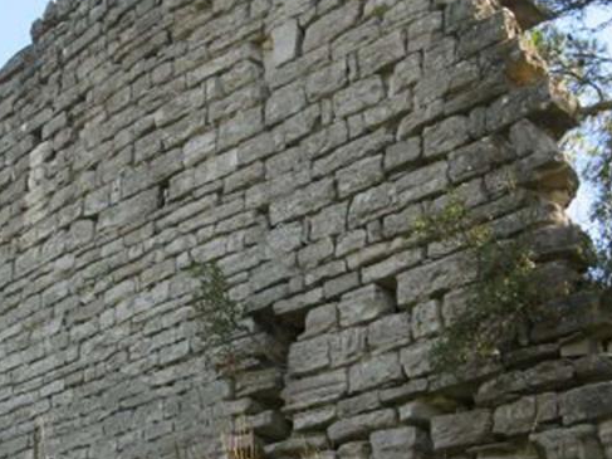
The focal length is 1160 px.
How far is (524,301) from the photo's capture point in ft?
17.3

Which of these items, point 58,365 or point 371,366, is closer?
point 371,366

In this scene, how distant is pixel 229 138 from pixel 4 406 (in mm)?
2778

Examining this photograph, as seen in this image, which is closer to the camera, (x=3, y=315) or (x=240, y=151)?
(x=240, y=151)

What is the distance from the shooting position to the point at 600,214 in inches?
267

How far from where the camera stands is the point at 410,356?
566 cm

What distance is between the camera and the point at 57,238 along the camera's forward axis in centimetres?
829

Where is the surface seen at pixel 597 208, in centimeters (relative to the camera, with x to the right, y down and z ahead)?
(169, -12, 688)

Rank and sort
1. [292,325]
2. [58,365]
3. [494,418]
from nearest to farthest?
[494,418] < [292,325] < [58,365]

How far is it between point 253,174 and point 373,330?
4.69 ft

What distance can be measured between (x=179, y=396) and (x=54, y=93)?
3.09 metres

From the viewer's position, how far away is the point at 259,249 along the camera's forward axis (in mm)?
6644

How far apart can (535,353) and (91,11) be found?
16.0 ft

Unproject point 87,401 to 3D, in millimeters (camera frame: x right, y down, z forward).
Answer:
(-1439, 1133, 7509)

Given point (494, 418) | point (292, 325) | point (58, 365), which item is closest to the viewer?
point (494, 418)

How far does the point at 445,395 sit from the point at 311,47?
2.35 metres

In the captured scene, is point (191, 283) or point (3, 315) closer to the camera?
point (191, 283)

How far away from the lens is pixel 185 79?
760 centimetres

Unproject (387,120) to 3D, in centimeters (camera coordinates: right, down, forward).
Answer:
(43, -58, 620)

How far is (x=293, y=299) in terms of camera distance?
20.8 ft

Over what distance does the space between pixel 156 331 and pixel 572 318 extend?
2.89m

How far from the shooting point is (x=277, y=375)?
625 cm

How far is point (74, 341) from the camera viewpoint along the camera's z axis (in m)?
7.80
